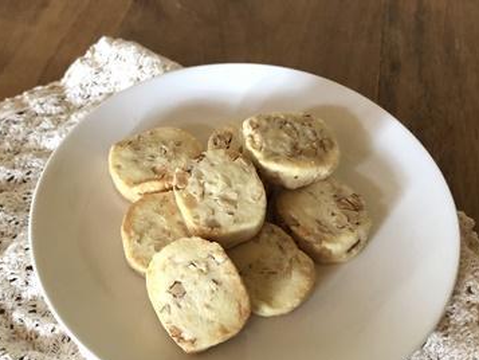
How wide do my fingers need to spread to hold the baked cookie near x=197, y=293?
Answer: About 42 mm across.
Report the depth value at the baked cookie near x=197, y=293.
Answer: Around 442 mm.
